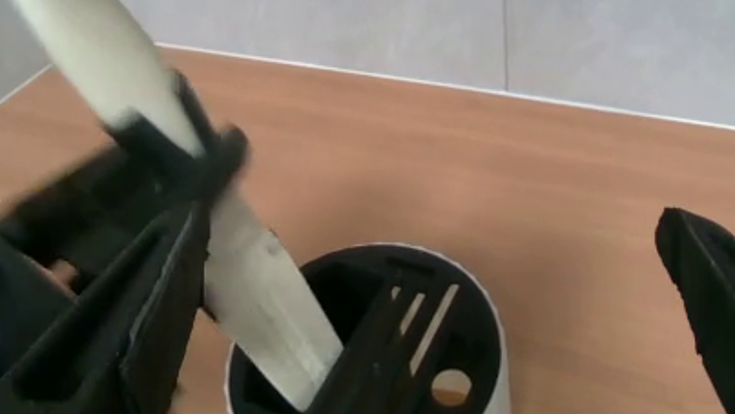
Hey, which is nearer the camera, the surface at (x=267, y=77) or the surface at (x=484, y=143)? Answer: The surface at (x=484, y=143)
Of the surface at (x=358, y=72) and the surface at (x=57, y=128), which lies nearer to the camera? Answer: The surface at (x=358, y=72)
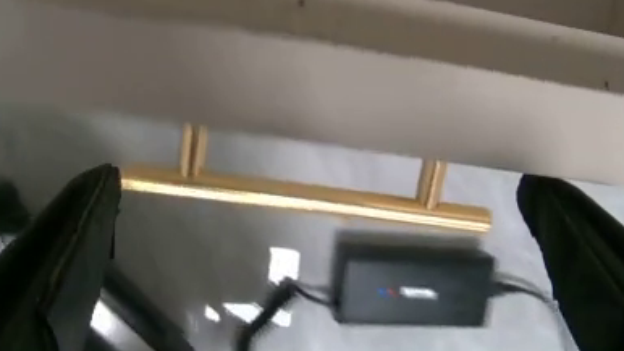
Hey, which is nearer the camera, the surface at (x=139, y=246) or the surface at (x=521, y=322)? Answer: The surface at (x=139, y=246)
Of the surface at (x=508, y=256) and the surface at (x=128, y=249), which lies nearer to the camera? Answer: The surface at (x=128, y=249)
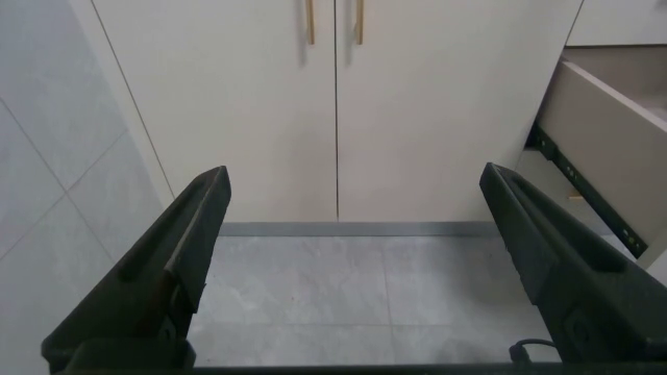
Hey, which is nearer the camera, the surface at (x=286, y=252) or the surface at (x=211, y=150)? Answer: The surface at (x=211, y=150)
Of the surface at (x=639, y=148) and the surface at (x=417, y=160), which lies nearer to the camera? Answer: The surface at (x=639, y=148)
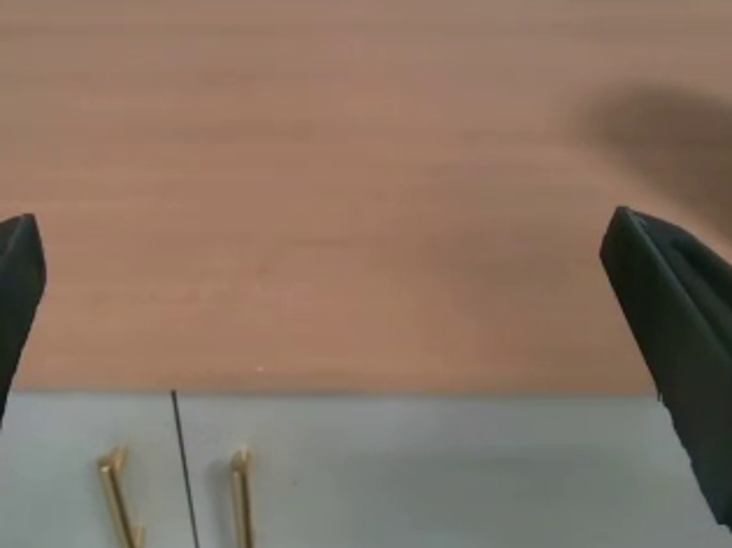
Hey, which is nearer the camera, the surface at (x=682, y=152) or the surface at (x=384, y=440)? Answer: The surface at (x=384, y=440)
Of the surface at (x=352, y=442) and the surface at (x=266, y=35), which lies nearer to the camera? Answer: The surface at (x=352, y=442)
